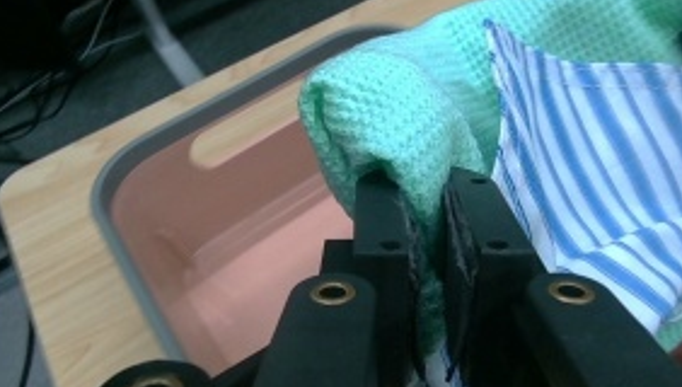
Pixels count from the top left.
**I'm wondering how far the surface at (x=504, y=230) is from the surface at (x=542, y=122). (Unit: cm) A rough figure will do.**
6 centimeters

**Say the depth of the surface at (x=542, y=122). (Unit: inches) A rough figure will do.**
5 inches

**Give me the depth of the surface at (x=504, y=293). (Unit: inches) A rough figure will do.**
3 inches

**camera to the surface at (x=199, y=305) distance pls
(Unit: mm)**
308 millimeters

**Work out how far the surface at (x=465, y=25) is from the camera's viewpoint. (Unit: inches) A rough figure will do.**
5 inches

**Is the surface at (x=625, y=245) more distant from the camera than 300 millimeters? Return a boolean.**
False

